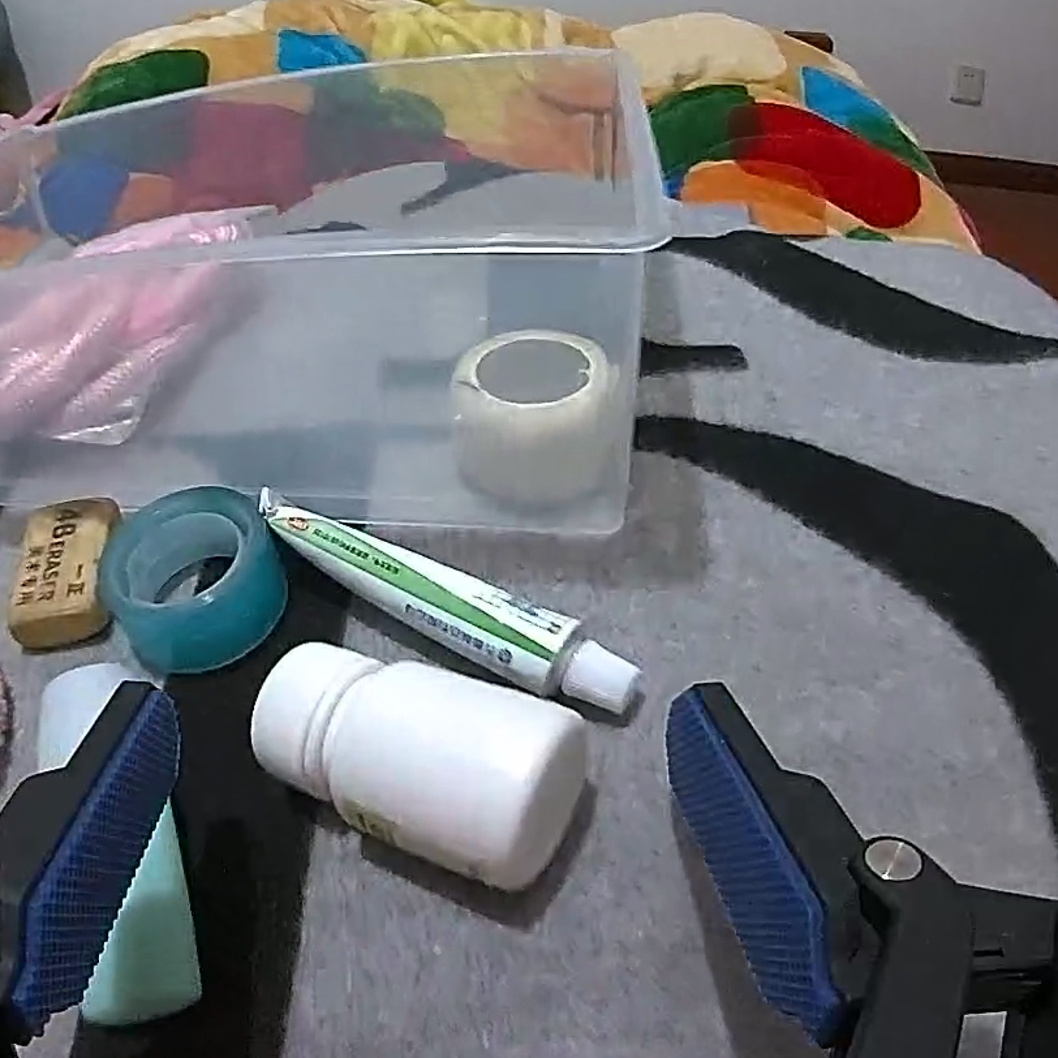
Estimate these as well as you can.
Q: In which direction, right or left, would the mint tube near (147, 947) travel across the frame if it were taken away from the middle?
A: left
Q: Which way would a fan aimed from the white tape roll near (536, 411) at the mint tube near (147, 947) push the air, left or right as seen by the camera?
A: left
Q: Consider two claims. First: the white tape roll near (536, 411) is farther from the lens than the mint tube near (147, 947). Second: the mint tube near (147, 947) is farther from the lens than the white tape roll near (536, 411). Which one is wrong, the first claim or the second claim?
A: the second claim
